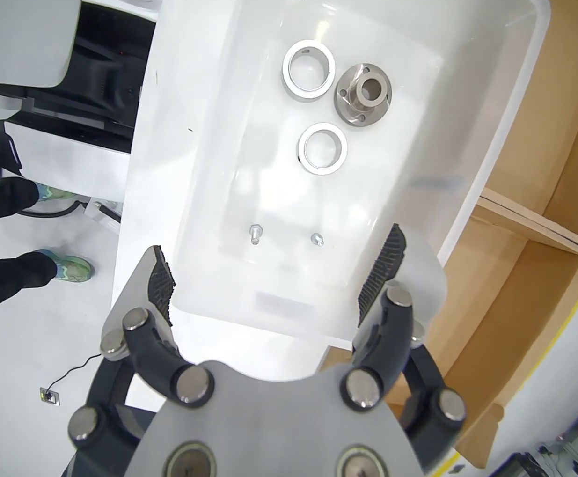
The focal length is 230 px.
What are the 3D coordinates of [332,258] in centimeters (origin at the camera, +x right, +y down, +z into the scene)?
(4.8, 2.4, 26.8)

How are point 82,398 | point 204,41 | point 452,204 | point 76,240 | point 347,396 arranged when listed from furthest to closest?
point 82,398
point 76,240
point 204,41
point 452,204
point 347,396

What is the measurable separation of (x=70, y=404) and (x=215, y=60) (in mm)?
1971

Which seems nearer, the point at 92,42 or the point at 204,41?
the point at 204,41

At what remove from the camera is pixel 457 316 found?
1.028ft

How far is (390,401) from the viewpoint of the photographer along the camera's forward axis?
0.350 meters

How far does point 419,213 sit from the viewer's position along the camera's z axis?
0.207m

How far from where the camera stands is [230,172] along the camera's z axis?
230 millimetres

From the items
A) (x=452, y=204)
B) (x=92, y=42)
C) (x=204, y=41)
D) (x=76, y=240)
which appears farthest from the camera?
(x=76, y=240)

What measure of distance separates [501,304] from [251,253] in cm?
35.1

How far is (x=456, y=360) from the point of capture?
0.340m

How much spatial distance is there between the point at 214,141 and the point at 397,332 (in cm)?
22.4

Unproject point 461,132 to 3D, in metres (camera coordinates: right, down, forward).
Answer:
(0.143, -0.088, 0.180)

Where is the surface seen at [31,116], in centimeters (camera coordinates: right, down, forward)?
(-62.5, -29.7, 46.4)

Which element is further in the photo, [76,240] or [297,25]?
[76,240]

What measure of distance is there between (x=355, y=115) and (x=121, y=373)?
24.8 centimetres

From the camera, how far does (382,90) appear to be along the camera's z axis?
19.7 centimetres

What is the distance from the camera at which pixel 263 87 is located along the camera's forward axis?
8.22 inches

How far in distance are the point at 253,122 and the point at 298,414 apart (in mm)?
231

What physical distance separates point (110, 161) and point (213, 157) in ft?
1.573

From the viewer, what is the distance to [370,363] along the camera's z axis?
0.217 feet

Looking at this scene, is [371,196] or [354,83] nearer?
[354,83]

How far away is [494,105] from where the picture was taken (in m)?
0.154
